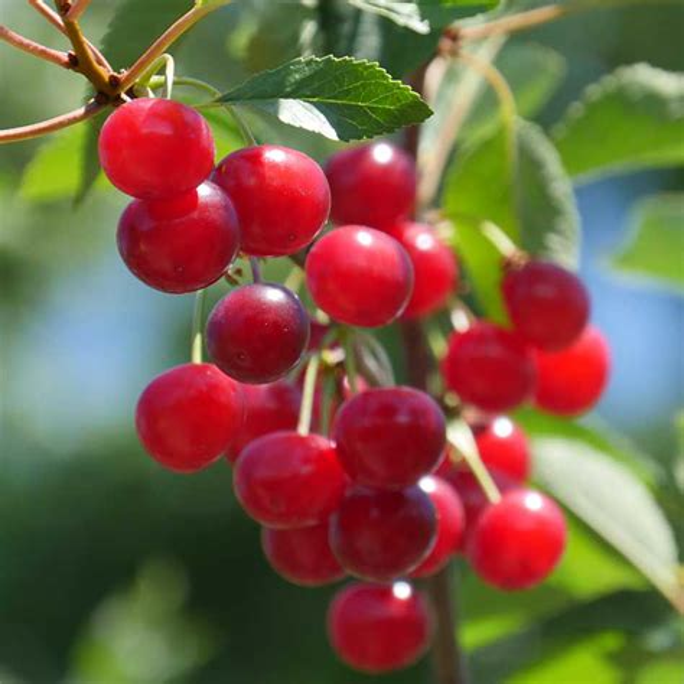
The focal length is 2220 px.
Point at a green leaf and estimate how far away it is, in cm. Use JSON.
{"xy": [334, 97], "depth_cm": 34.0}
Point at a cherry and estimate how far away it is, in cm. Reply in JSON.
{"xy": [179, 238], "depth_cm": 33.4}
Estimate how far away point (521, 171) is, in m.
0.47
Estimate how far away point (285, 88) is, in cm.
33.9
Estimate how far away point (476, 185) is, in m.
0.47
